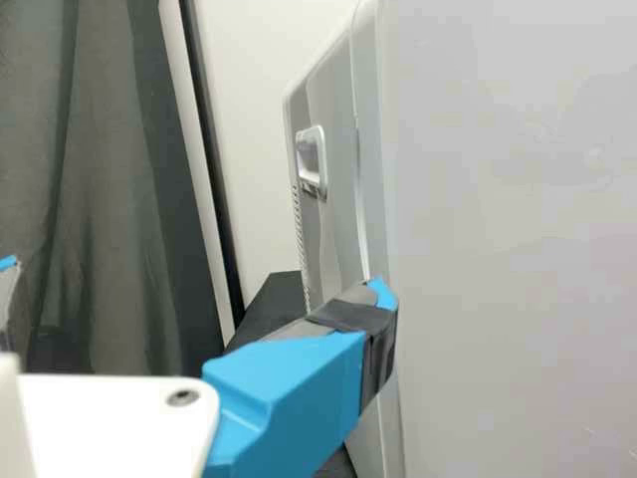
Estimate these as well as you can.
The camera's distance to the spot at pixel (190, 338) is greater than its distance to the spot at pixel (141, 72) by 142 millimetres.
The camera's distance to the spot at pixel (240, 166) is greater than its distance to the spot at pixel (148, 133) by 163 millimetres.
The camera's distance to the spot at pixel (86, 326) is greater than its distance to the spot at pixel (15, 65) by 139 millimetres.
From the lens, the spot at pixel (148, 185) is about 971 millimetres away.
The distance from the spot at pixel (190, 338) to the spot at pixel (15, 65) is 665 millimetres.
